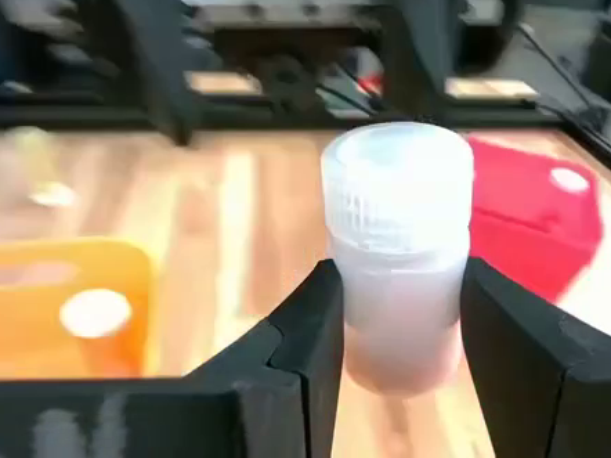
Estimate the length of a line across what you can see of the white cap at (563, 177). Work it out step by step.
Real span ≈ 3.3 cm
Endpoints: (550, 171), (586, 189)
Apparent span = √((586 − 550)² + (189 − 171)²) = 40 px
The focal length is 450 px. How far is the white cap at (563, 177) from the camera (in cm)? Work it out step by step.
Depth = focal length × real span / apparent span = 450 × 3.3 / 40 = 37.1 cm
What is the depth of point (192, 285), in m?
0.330
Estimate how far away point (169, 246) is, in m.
0.361
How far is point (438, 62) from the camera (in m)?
0.116
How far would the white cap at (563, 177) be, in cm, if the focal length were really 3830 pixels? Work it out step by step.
Depth = focal length × real span / apparent span = 3830 × 3.3 / 40 = 316.0 cm
